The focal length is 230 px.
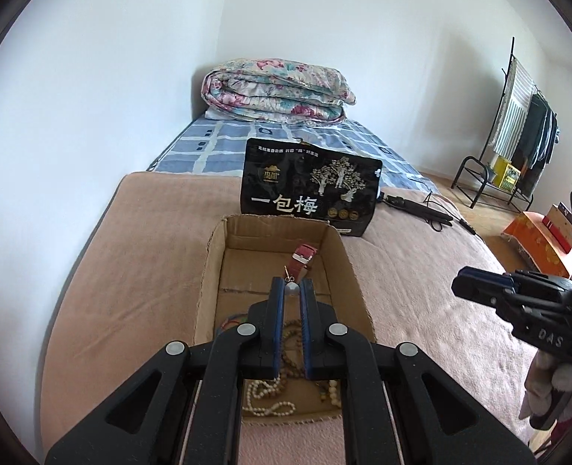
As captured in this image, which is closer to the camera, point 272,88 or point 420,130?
point 272,88

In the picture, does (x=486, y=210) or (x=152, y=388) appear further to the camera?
(x=486, y=210)

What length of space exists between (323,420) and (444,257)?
0.418 meters

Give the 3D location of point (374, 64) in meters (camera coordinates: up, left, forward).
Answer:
(1.165, -0.614, 1.199)

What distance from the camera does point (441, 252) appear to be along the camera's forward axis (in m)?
0.429

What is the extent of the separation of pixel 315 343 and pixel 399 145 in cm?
196.5

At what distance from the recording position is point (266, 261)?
0.339 meters

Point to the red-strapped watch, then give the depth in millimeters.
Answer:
(304, 257), 278 millimeters

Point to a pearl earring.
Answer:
[292,287]

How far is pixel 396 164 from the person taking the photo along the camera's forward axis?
0.864 m

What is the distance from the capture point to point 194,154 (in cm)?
63.5

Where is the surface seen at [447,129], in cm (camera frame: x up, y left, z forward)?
(92.2, -145.4, 153.0)

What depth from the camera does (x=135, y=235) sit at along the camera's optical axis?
1.086ft

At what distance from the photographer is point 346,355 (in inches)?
2.63

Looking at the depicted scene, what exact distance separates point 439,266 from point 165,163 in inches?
28.67

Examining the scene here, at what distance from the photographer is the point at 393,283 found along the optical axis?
34.4 cm

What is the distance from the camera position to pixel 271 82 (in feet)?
2.858

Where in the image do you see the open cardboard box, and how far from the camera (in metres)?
(208, 286), 0.248 metres

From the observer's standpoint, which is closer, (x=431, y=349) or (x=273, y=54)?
(x=431, y=349)

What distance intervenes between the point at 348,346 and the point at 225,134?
0.874 meters
